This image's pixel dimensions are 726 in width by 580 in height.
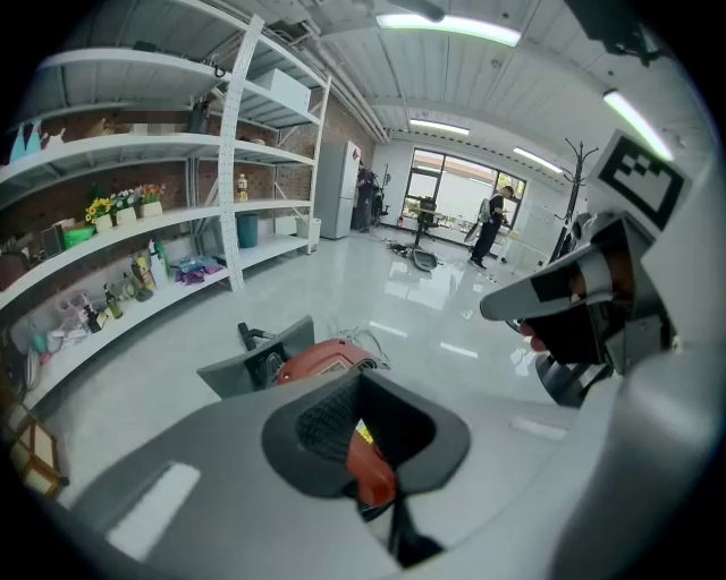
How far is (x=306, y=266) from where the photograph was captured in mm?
1466

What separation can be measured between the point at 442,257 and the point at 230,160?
2815mm

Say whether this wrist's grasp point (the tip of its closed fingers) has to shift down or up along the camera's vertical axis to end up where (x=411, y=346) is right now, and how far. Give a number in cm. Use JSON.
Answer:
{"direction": "down", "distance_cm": 22.4}

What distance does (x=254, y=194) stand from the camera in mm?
1414

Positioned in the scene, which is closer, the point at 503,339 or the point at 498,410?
the point at 498,410

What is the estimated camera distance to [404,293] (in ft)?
4.320

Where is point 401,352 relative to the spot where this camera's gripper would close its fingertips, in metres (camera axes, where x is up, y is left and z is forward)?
(-0.240, -0.174, 0.678)

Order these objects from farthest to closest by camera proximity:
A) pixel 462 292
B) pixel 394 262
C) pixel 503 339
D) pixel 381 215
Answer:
pixel 381 215
pixel 394 262
pixel 462 292
pixel 503 339

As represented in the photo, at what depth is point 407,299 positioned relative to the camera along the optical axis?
4.093ft

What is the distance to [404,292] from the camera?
4.355ft

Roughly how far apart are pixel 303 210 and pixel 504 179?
4.979 metres

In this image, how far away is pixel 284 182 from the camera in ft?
5.615

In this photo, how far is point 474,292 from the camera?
1587 millimetres

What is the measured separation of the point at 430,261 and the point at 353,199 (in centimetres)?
146.5

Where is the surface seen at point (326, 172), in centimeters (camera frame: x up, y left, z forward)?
(155.4, 47.8, 194.6)

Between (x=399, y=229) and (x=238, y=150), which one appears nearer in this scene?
(x=238, y=150)

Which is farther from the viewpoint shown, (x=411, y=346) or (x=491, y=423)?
(x=411, y=346)

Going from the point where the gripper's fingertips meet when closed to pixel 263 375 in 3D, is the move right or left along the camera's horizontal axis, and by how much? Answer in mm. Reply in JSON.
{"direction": "left", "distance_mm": 178}

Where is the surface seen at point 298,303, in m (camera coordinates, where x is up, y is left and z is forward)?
(-0.067, 0.387, 1.002)

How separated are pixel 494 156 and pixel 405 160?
231.4 cm

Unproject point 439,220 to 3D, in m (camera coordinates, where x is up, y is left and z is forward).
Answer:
(1.918, -2.043, 4.171)

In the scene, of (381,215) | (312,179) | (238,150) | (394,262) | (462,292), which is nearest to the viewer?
(238,150)

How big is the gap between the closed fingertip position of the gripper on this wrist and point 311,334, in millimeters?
281

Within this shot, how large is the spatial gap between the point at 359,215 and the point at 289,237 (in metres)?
2.022

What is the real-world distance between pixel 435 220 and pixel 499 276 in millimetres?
2466

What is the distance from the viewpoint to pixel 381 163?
3.926 m

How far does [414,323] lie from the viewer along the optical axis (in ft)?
3.305
